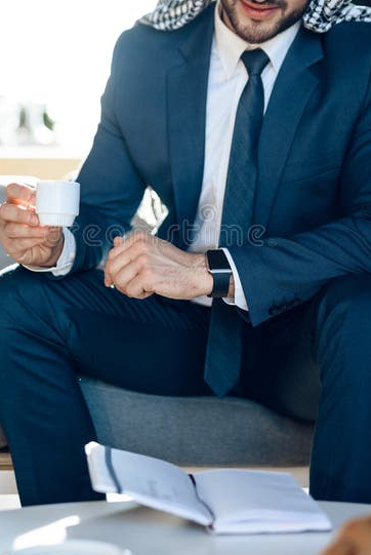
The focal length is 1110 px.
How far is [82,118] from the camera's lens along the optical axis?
6.47 metres

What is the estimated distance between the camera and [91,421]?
1.67 metres

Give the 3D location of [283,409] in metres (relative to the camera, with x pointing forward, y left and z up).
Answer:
(1.71, -0.15, -0.20)

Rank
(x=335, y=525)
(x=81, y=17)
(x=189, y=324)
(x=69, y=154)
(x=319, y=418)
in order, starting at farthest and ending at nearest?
(x=81, y=17)
(x=69, y=154)
(x=189, y=324)
(x=319, y=418)
(x=335, y=525)

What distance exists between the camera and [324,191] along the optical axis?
5.73 feet

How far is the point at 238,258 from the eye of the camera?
60.7 inches

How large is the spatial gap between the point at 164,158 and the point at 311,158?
25 centimetres

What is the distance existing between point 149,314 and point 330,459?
0.45 m

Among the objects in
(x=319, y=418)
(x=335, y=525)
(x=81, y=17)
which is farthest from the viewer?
(x=81, y=17)

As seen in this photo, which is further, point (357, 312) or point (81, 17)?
point (81, 17)

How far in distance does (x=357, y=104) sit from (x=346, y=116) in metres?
0.02

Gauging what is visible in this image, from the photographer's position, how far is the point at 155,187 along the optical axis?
1882mm

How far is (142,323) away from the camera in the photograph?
5.66 ft

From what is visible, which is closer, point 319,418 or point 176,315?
point 319,418

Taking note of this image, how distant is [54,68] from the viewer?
21.1 ft

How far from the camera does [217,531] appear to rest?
976mm

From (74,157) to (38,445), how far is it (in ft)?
5.59

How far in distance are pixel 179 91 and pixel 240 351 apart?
1.47ft

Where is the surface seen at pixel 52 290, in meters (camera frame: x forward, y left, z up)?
(1.69, 0.20, -0.02)

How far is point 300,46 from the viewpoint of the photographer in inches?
69.7

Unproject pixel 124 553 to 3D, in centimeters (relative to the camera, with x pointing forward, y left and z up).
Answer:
(88, 5, -22)

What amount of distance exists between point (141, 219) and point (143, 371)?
0.47 meters

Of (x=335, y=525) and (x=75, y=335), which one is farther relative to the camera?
(x=75, y=335)
